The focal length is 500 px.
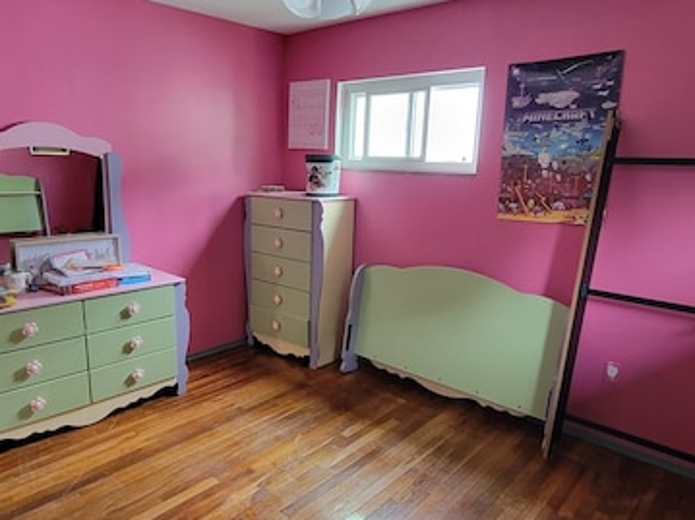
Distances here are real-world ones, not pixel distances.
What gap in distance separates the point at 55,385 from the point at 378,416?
154 cm

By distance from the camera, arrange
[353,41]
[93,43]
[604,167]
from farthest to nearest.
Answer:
[353,41] → [93,43] → [604,167]

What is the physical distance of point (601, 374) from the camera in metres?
2.36

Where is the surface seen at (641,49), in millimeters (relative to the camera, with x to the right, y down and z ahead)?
(1191, -862, 2112)

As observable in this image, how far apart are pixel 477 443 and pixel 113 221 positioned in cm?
217

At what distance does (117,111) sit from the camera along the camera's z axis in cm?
260

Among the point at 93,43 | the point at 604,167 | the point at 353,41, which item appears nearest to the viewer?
the point at 604,167

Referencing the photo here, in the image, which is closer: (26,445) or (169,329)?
(26,445)

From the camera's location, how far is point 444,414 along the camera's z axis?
8.65 ft

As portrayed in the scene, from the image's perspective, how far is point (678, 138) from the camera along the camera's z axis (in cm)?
208

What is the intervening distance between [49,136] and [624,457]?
3.05 metres

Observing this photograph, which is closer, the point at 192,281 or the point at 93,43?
the point at 93,43

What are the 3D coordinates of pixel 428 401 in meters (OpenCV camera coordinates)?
(0.43, 0.77, 2.77)

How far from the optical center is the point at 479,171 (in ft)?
8.59

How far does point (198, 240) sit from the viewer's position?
311cm

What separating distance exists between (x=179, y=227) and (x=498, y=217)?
6.00 feet

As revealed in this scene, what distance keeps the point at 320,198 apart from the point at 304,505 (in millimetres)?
1653

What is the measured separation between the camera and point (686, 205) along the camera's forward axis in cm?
208

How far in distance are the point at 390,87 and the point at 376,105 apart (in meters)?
0.17

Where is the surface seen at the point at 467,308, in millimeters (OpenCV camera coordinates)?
(604, 246, 2609)

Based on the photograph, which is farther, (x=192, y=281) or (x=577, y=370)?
(x=192, y=281)

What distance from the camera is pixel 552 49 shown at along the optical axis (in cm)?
232

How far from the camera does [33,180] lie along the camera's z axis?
234 centimetres
